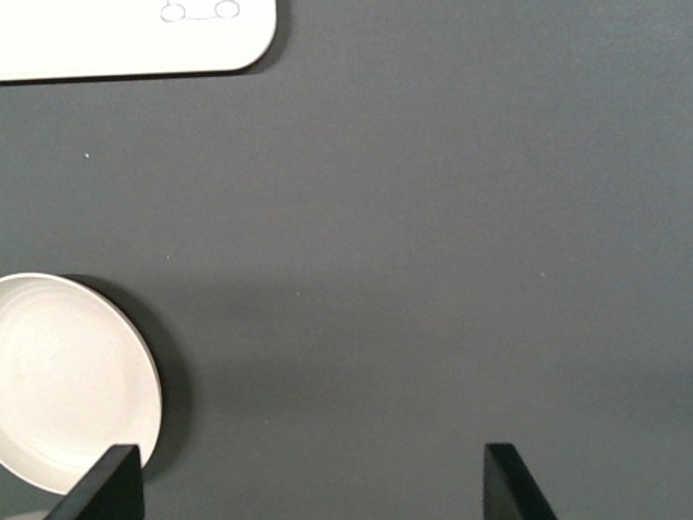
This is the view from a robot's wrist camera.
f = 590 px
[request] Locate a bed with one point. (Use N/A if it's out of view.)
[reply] N/A
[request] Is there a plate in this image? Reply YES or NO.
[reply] YES.
